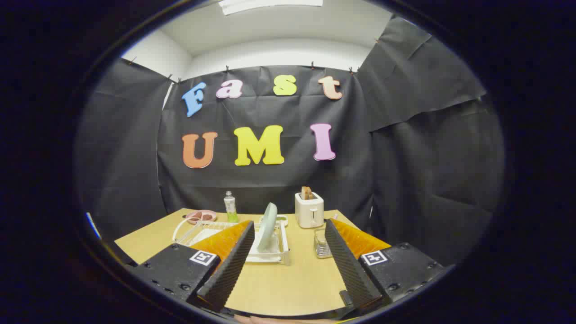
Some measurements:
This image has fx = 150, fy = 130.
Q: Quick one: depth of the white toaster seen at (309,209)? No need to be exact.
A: 67 cm.
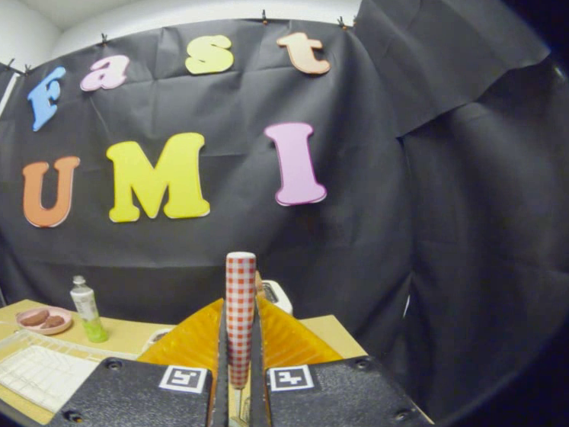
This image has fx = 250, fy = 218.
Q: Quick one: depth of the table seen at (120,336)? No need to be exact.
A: 48 cm.
